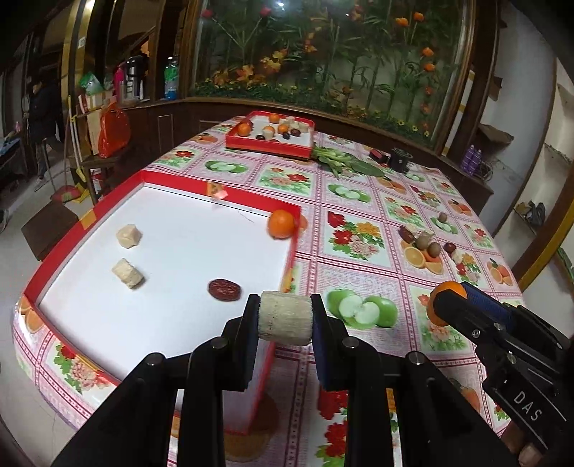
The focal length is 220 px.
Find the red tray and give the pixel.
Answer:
(54, 252)

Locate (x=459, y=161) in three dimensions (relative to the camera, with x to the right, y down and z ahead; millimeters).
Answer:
(1214, -568, 1097)

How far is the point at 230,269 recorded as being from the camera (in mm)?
208

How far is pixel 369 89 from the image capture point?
3.339 feet

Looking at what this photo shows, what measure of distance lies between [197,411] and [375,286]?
0.225 metres

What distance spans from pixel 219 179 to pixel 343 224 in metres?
0.205

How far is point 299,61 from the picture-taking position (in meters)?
0.926

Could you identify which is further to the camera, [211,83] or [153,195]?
[211,83]

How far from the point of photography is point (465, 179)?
3.426ft

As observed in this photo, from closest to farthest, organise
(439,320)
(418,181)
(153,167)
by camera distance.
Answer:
1. (439,320)
2. (153,167)
3. (418,181)

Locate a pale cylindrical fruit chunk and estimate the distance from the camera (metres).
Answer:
[286,319], 0.105 metres

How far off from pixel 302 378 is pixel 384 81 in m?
1.471

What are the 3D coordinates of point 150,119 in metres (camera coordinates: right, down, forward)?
(-0.813, -0.753, 1.008)

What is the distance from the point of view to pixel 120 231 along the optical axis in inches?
7.45

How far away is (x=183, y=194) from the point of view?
280mm

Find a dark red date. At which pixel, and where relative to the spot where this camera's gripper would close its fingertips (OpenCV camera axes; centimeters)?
(224,289), offset (-4.9, 0.3, 4.4)

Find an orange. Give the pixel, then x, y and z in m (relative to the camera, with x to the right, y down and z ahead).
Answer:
(282, 223), at (-0.002, -0.021, 0.239)

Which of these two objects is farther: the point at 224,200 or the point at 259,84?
the point at 259,84

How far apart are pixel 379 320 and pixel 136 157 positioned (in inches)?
56.24

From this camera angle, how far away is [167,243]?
0.213 meters

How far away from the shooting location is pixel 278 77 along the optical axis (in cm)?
101.3
